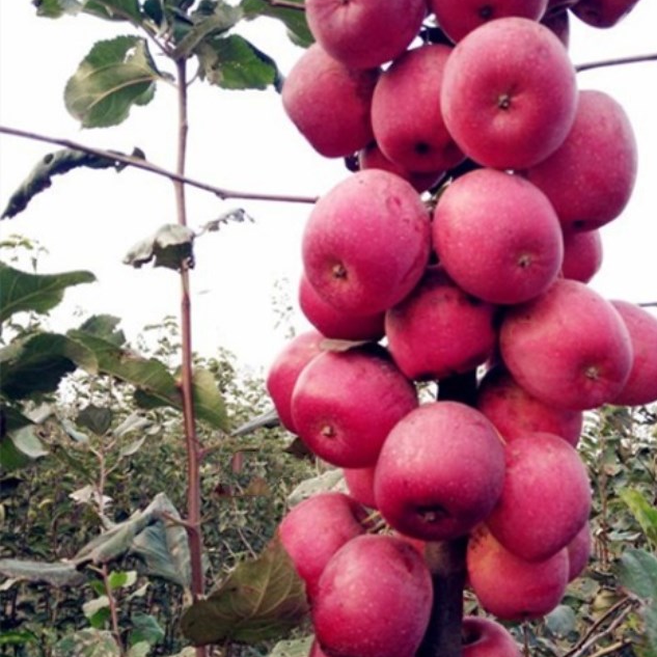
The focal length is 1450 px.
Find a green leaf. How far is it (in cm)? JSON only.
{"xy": [250, 603], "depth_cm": 85.8}
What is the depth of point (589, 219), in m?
0.907
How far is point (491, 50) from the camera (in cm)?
85.2
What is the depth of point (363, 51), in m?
0.894
